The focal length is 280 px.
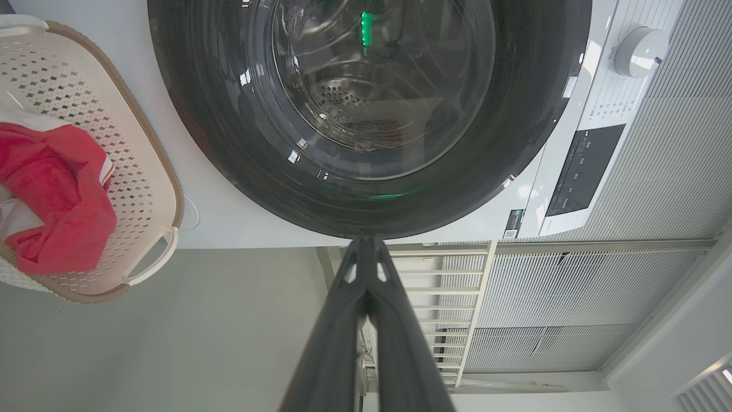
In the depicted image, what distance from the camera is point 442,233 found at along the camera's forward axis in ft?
1.702

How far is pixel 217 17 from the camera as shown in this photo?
297mm

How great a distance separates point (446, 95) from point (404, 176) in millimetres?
126

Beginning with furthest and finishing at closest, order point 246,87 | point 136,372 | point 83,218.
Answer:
point 136,372, point 246,87, point 83,218

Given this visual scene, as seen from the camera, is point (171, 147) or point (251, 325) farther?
point (251, 325)

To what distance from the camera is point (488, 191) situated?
0.398 metres

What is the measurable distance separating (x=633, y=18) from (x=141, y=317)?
0.892 metres

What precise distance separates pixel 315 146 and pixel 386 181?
0.128m

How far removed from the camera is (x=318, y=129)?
436mm

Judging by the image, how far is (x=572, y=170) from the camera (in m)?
0.432

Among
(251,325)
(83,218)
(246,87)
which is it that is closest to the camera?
(83,218)

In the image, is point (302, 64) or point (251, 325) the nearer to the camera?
point (302, 64)

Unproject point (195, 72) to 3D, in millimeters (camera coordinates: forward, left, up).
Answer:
(325, 210, 181)

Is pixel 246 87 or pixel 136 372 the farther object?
pixel 136 372

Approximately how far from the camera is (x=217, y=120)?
361mm

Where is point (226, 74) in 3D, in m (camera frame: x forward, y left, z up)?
(0.336, 0.176, 0.183)

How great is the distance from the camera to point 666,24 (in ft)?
1.006

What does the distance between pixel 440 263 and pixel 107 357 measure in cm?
178.1

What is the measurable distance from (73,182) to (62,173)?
0.014 metres

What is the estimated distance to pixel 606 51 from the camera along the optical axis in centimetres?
32.7

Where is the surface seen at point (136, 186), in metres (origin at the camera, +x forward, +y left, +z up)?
(0.440, 0.380, 0.059)

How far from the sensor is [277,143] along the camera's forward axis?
400 millimetres

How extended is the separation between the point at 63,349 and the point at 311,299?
126.1cm
